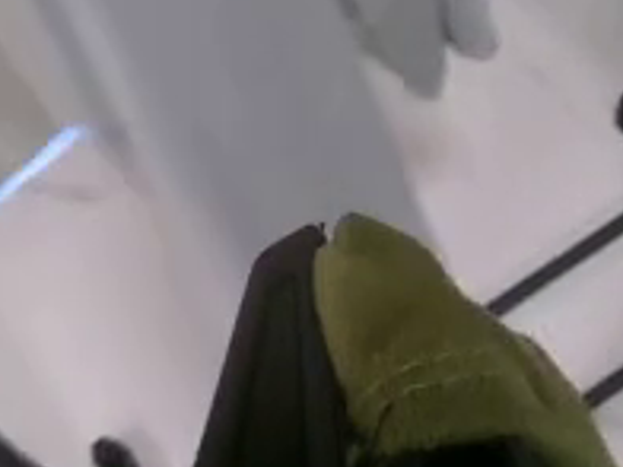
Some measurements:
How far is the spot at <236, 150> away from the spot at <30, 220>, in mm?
974 millimeters or so.
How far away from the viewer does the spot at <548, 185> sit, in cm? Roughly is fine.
Looks like 120 centimeters.
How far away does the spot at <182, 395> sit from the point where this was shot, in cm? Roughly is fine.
116 centimeters, roughly.
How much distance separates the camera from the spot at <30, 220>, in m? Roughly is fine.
The depth is 1.37 meters.
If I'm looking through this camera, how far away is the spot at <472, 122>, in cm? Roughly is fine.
Close to 128 centimeters.
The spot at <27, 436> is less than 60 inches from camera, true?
Yes
